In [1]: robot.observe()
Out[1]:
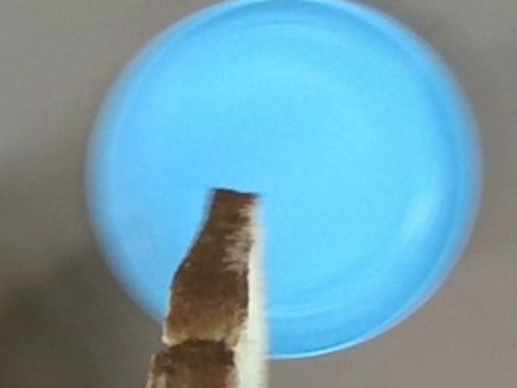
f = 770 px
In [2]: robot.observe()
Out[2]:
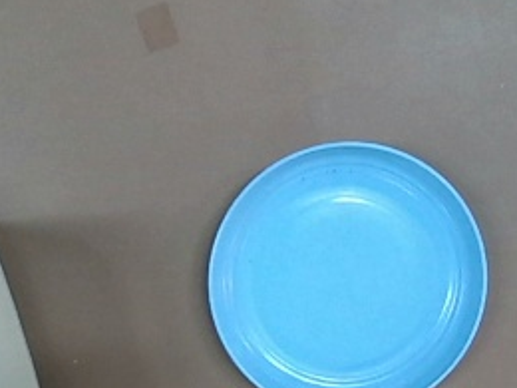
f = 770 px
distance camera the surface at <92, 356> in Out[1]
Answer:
Looks like 467 millimeters.
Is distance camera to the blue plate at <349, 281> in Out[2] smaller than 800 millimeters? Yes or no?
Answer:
yes
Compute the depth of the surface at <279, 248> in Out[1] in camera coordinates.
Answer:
The depth is 438 millimeters.
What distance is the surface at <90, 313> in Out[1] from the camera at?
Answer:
Roughly 458 millimeters.
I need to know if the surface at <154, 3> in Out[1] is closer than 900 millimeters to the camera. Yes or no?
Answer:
yes
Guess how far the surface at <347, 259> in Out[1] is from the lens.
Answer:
The camera is 439 millimeters from the surface at <347, 259> in Out[1].
